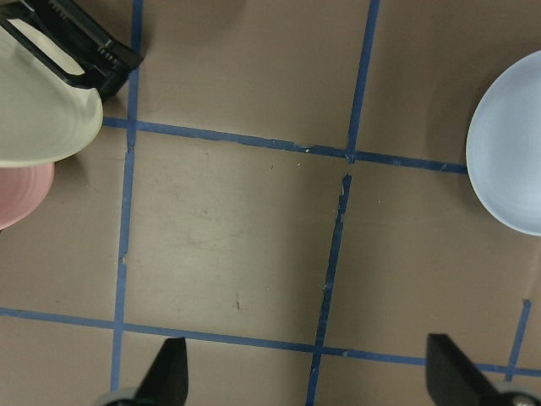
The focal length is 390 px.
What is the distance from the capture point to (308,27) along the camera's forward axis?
407 millimetres

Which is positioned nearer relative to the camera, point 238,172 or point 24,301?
point 238,172

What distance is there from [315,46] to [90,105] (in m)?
0.237

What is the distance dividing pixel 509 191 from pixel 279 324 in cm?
30.3

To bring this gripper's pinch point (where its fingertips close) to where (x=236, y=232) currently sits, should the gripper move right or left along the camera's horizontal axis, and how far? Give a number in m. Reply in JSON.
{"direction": "left", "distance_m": 0.054}

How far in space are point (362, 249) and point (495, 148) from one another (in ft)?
0.597

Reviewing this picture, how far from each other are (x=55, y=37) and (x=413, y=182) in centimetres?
39.7

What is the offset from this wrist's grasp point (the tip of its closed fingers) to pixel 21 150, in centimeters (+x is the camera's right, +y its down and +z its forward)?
(-21.5, -10.1, 15.5)

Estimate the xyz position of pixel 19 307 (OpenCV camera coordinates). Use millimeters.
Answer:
(-303, 123, 468)

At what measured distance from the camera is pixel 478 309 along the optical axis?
1.539 feet

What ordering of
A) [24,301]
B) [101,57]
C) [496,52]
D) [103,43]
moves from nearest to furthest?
[103,43] < [101,57] < [496,52] < [24,301]

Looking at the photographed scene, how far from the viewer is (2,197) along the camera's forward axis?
370mm

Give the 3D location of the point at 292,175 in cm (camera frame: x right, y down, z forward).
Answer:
(2.2, -3.2, 43.7)

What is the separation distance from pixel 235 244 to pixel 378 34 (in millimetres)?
275

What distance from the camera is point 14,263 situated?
17.98 inches

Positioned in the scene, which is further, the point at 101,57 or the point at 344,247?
the point at 344,247

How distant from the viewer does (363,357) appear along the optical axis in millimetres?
480

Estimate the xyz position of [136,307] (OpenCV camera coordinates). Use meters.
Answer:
(-0.162, 0.123, 0.468)

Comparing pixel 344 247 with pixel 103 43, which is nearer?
pixel 103 43

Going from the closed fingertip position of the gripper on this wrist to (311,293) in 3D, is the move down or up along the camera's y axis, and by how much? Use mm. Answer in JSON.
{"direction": "down", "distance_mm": 48}

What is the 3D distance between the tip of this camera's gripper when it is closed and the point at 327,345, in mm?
341

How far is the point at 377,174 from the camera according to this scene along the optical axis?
43.7 centimetres

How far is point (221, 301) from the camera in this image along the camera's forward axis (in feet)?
1.530

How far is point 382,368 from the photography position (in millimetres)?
483

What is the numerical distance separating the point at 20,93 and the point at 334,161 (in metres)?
0.314

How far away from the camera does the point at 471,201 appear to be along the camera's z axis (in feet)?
1.457

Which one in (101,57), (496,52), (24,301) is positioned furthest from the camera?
(24,301)
